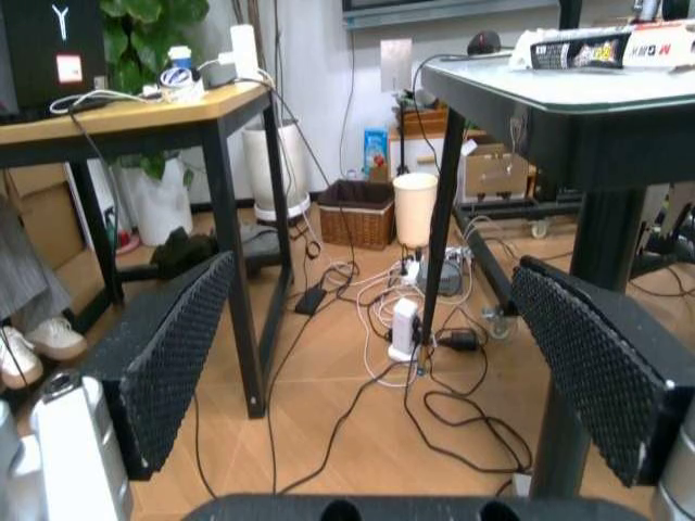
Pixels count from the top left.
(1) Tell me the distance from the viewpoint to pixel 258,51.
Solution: ~2.178 meters
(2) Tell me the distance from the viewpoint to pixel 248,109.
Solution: ~1.106 meters
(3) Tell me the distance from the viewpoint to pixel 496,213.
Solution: ~1.872 meters
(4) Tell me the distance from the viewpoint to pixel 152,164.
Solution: ~2.088 meters
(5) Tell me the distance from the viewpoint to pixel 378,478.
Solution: ~0.937 meters
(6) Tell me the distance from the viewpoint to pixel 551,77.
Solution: ~0.336 meters
